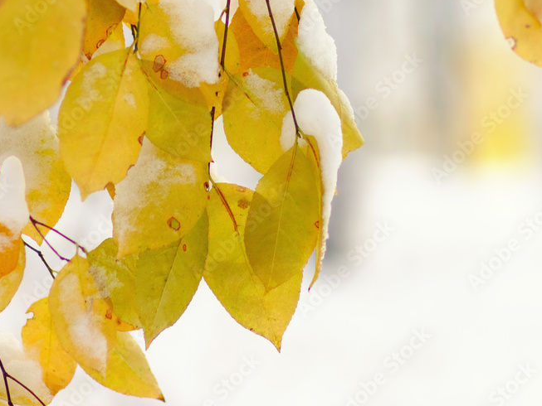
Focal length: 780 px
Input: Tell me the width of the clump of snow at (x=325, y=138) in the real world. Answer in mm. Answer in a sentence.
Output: The physical width of the clump of snow at (x=325, y=138) comes out to 19mm.
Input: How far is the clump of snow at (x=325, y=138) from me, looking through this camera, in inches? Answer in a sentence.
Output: Seen from the camera, the clump of snow at (x=325, y=138) lies at a depth of 9.5in.
